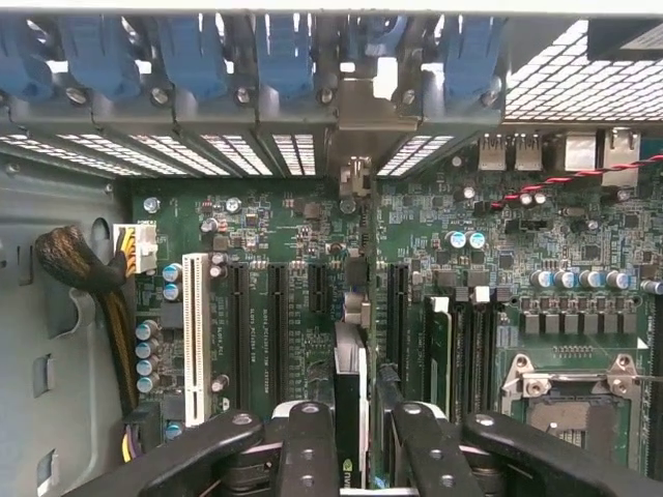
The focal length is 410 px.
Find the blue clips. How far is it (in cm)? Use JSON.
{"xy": [281, 53], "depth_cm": 8.6}
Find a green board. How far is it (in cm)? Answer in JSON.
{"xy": [289, 228], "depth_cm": 21.0}
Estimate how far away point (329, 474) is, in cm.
7.5
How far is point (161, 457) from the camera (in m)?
0.084
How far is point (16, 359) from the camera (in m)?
0.140
